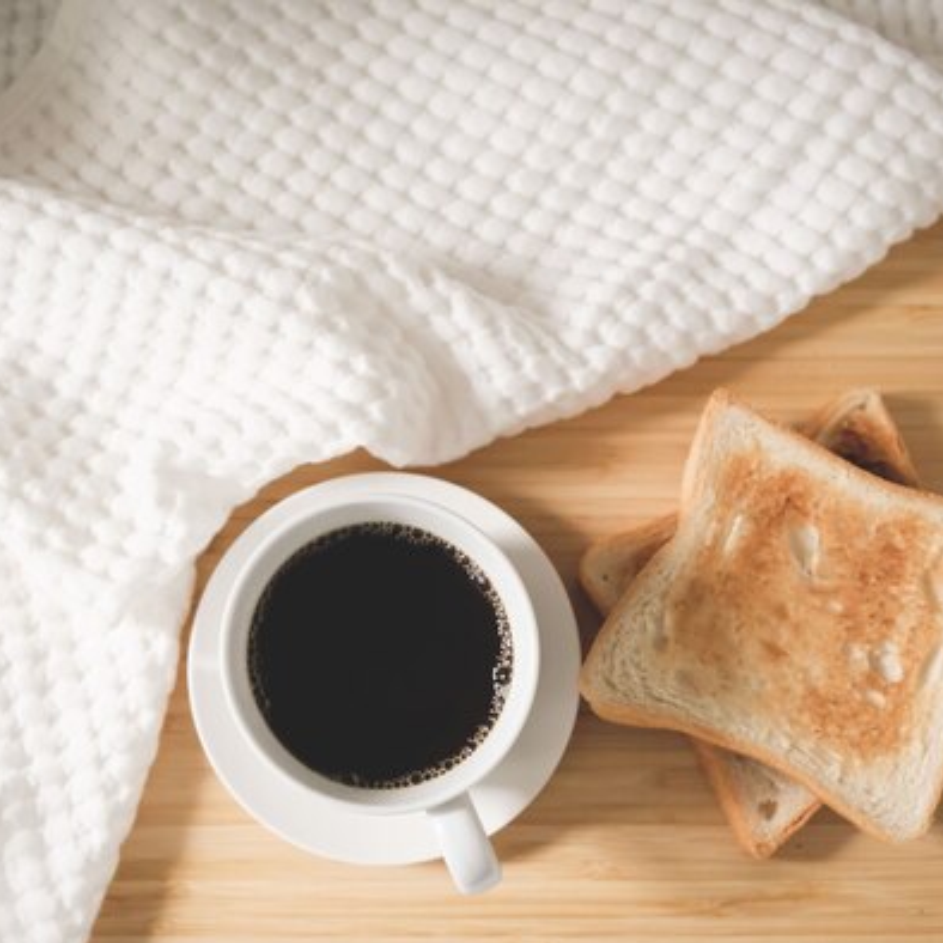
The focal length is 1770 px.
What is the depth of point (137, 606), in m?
0.61
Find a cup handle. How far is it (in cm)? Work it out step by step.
Location: (465, 846)
Opposite edges: (448, 802), (482, 891)
Span in pixels = √((482 − 448)² + (891 − 802)²) = 95 px
True span ≈ 2.9 cm
Depth = focal length × true span / span in pixels = 1770 × 2.9 / 95 = 54.0 cm
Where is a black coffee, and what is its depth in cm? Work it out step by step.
Location: (379, 654)
Opposite edges: (326, 534), (432, 776)
Span in pixels = √((432 − 326)² + (776 − 534)²) = 264 px
True span ≈ 8.9 cm
Depth = focal length × true span / span in pixels = 1770 × 8.9 / 264 = 59.7 cm
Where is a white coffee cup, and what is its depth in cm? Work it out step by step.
Location: (467, 771)
Opposite edges: (309, 508), (496, 881)
Span in pixels = √((496 − 309)² + (881 − 508)²) = 417 px
True span ≈ 13.4 cm
Depth = focal length × true span / span in pixels = 1770 × 13.4 / 417 = 56.9 cm
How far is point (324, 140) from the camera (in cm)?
64.6
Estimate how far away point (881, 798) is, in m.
0.61
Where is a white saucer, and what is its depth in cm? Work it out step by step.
Location: (341, 822)
Opposite edges: (216, 769), (570, 606)
Span in pixels = √((570 − 216)² + (769 − 606)²) = 390 px
True span ≈ 13.5 cm
Depth = focal length × true span / span in pixels = 1770 × 13.5 / 390 = 61.3 cm
